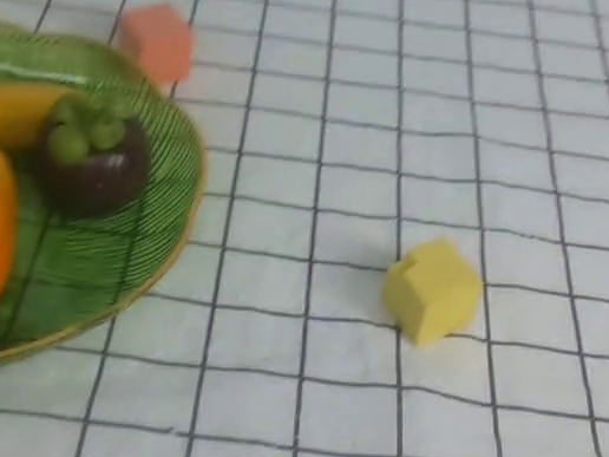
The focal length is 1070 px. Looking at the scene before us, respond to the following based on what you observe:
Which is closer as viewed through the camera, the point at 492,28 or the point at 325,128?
the point at 325,128

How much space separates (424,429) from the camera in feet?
1.715

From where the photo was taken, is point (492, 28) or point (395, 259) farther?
point (492, 28)

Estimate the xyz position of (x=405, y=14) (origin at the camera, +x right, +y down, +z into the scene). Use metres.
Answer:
(0.073, -0.155, 0.770)

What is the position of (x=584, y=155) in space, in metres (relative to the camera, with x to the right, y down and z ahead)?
(0.178, -0.047, 0.683)

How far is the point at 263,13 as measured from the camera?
749 mm

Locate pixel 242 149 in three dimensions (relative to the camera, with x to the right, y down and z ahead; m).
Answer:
(-0.038, -0.048, 0.649)

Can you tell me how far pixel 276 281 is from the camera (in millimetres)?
578

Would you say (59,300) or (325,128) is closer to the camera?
(59,300)

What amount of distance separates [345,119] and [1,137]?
8.44 inches

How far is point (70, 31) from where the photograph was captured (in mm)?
708

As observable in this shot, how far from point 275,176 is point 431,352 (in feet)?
0.486

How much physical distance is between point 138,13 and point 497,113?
0.242 meters

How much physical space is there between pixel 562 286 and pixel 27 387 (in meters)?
0.294

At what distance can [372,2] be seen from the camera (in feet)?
2.541

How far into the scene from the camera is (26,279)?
557 mm

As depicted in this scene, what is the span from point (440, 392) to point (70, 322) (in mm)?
187

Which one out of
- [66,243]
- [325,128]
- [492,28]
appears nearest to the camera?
[66,243]

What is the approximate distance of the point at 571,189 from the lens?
2.157 feet

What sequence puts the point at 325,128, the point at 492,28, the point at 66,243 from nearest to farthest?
1. the point at 66,243
2. the point at 325,128
3. the point at 492,28

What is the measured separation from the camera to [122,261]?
0.564 m

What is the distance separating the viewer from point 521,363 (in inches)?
22.03

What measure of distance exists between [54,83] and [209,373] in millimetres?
215
